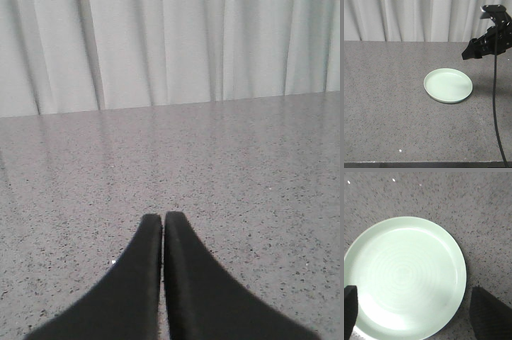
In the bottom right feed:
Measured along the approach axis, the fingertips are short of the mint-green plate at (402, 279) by 159 mm.
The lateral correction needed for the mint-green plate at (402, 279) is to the left.
